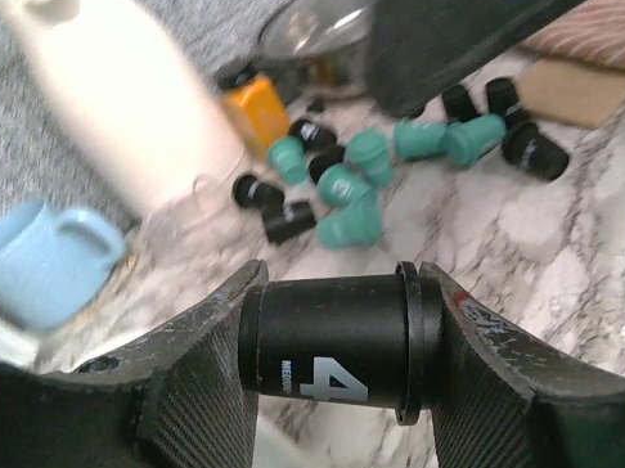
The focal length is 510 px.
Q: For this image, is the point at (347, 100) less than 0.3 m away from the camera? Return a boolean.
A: false
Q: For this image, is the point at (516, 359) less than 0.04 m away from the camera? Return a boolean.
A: false
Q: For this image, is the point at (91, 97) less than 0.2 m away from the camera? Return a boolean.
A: false
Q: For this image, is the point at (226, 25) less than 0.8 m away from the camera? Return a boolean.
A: true
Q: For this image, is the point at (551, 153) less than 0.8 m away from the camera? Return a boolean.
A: true
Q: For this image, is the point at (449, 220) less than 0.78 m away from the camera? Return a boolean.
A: true
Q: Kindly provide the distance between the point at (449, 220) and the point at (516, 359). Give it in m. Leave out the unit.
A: 0.298
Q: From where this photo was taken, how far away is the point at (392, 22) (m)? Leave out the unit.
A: 0.099
